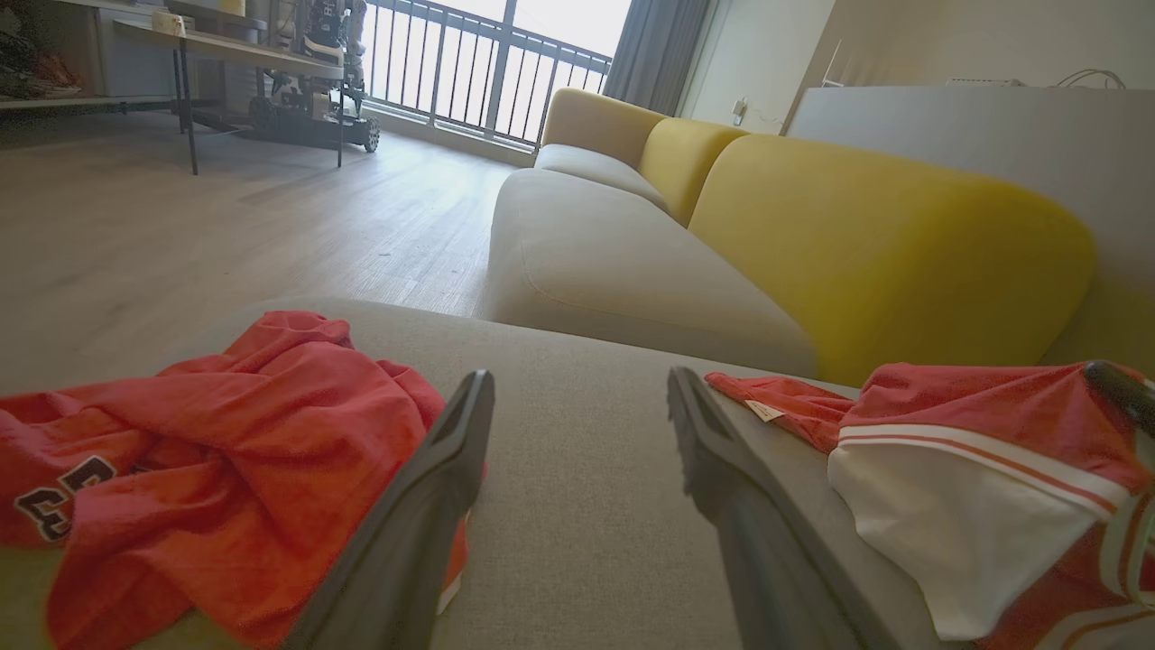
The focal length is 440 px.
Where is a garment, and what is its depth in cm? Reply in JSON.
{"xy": [993, 479], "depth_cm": 22.9}
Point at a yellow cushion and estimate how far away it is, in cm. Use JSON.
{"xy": [924, 263], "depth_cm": 69.4}
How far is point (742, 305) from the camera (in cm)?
80.8
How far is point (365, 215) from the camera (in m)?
1.72
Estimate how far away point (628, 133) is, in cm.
271.9
